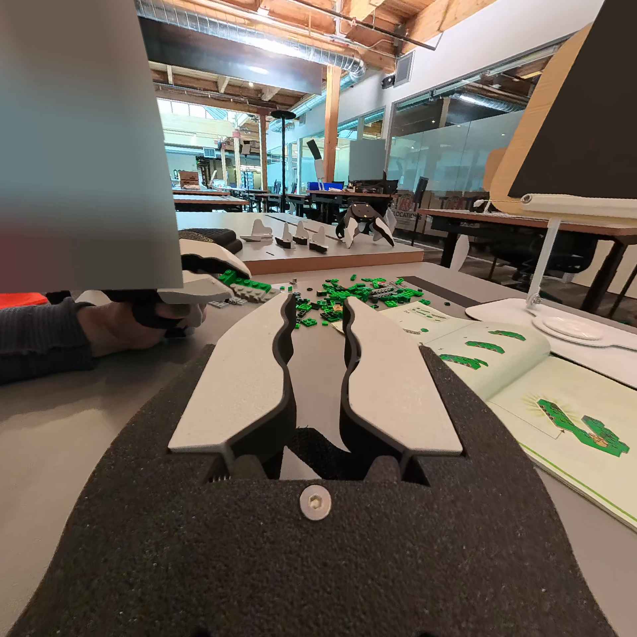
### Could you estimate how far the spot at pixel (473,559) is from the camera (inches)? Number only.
1.7

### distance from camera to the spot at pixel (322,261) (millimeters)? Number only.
607

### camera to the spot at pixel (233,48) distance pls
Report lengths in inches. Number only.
154.1

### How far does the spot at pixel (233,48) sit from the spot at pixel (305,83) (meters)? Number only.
1.215

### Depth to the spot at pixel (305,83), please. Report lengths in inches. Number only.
179.2

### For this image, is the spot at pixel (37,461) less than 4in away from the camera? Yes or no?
no

